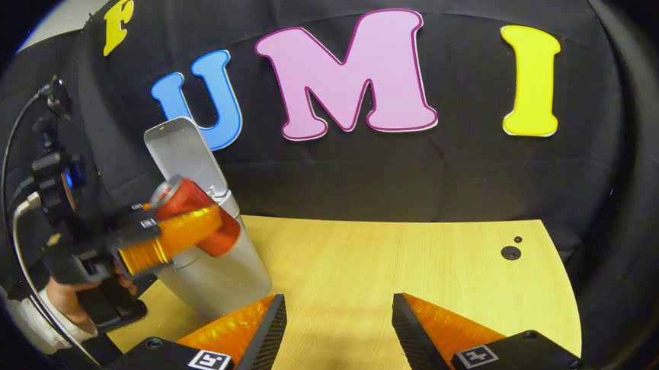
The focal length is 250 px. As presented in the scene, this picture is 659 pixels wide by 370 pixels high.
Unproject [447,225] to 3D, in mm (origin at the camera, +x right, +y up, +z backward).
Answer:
(357, -136, -662)

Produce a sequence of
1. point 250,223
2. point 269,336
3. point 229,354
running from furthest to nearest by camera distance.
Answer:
point 250,223 > point 269,336 > point 229,354

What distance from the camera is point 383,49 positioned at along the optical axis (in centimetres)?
42.5

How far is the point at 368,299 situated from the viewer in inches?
18.73

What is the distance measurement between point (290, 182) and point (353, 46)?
455 millimetres

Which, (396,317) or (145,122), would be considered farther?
(145,122)

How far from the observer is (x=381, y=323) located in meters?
0.411

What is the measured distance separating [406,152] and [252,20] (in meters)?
0.537

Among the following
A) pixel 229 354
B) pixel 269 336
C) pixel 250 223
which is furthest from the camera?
pixel 250 223

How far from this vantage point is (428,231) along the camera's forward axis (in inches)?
26.04

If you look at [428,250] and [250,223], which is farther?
[250,223]

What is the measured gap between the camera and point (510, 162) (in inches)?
19.05

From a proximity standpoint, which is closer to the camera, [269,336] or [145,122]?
[269,336]

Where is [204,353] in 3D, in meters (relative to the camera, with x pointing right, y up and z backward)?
(-0.049, -0.075, -0.064)

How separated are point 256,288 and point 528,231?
78.3cm

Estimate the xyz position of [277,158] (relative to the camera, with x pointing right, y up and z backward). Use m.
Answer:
(-0.146, 0.085, -0.672)

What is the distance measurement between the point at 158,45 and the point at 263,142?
0.513 metres

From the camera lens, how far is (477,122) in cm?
45.8

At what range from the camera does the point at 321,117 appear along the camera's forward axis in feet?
1.881

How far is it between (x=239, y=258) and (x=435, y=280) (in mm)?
445

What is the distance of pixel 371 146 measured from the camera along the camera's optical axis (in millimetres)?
586

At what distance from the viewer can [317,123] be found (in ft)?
1.923

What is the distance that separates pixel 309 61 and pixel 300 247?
1.878 feet
